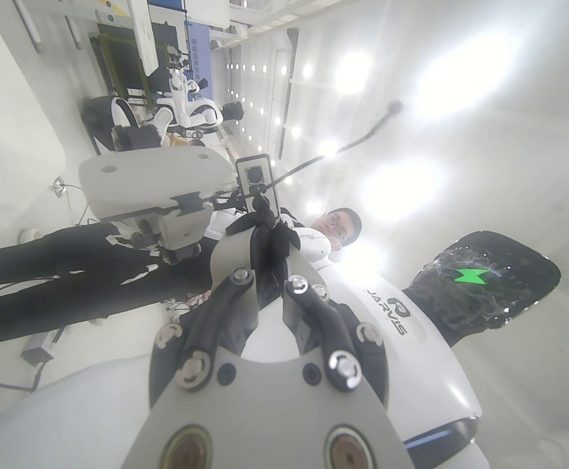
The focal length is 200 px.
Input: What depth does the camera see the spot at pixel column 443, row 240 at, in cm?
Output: ~314.8 centimetres
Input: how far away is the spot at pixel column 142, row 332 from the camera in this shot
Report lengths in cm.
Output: ~232.5 centimetres
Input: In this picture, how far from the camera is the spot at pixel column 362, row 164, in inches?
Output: ~157.2 inches
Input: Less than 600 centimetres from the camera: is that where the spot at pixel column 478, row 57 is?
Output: yes
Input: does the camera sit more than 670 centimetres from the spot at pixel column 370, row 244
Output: no
